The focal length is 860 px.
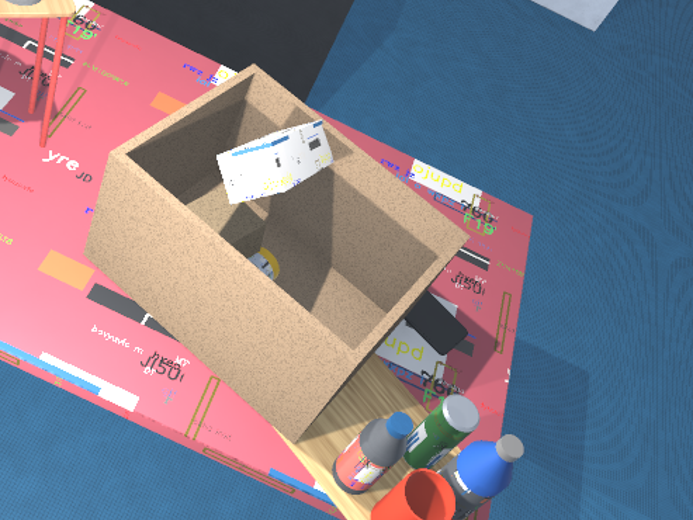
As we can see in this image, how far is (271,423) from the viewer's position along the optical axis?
1.168m

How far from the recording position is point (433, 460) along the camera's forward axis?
3.901ft

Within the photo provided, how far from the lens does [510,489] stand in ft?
7.304

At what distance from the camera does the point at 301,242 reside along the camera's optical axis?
137.8cm

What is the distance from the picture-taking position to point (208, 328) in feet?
3.713

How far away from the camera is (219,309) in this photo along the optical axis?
109.6cm

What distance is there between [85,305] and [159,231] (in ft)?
0.590

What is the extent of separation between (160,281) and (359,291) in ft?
1.151

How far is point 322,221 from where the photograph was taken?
132.9 centimetres

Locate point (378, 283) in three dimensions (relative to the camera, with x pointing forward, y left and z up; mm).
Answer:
(1334, -49, -35)

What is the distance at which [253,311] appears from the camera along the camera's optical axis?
1.059 meters

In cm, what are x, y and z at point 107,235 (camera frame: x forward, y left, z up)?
(114.9, 32.4, 3.3)

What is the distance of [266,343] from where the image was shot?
1.079 m

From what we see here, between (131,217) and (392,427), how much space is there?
0.422 m

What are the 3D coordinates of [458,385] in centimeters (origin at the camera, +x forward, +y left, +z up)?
(133.7, -16.9, -19.0)

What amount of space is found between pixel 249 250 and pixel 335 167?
174 mm

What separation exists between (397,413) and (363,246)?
32.3 cm
